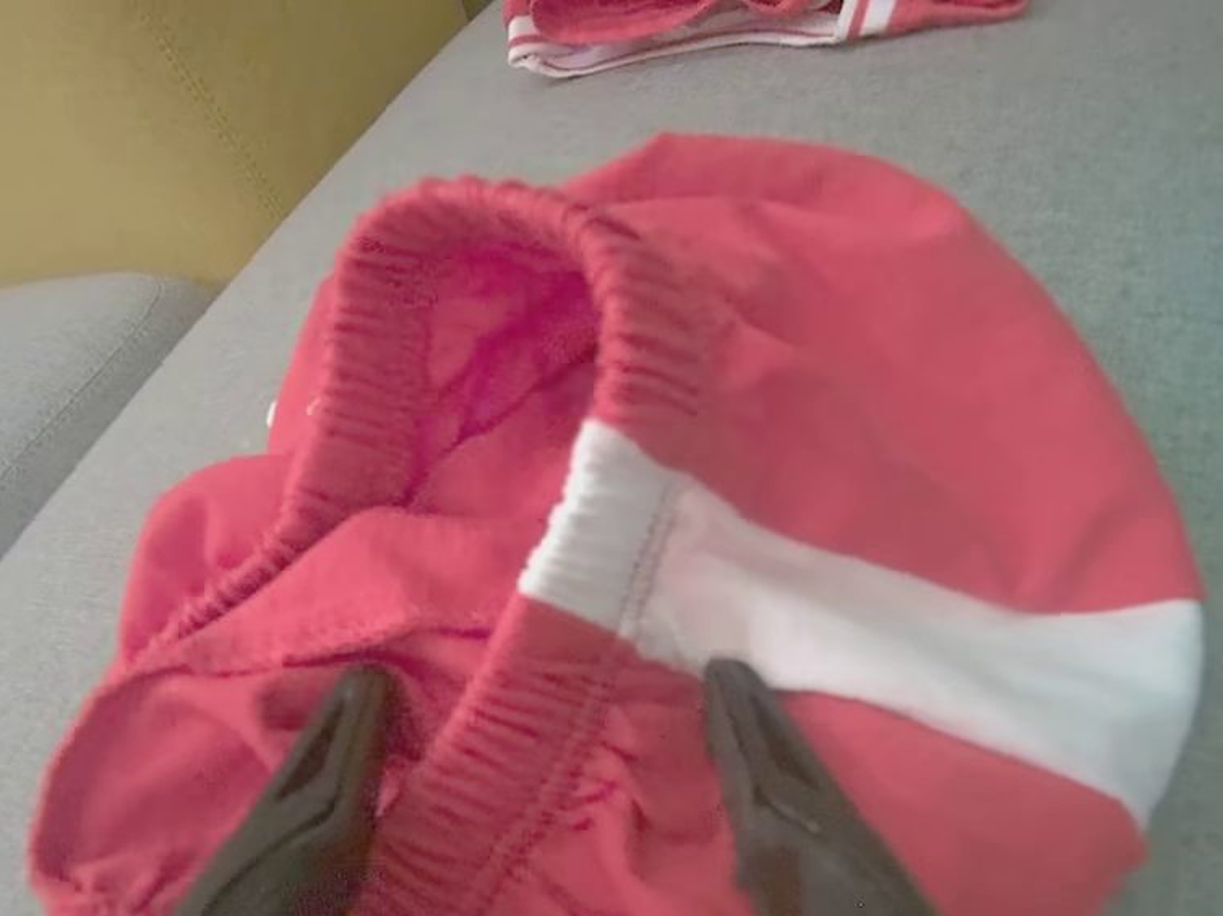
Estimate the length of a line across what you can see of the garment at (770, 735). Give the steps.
Real size ≈ 14.0 cm
Opposite edges: (165, 497), (1122, 874)
Size in pixels = sqrt((1122 - 165)^2 + (874 - 497)^2) = 1029 px
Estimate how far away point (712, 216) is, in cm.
12.1
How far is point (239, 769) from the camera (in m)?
0.101
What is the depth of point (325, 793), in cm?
8.0
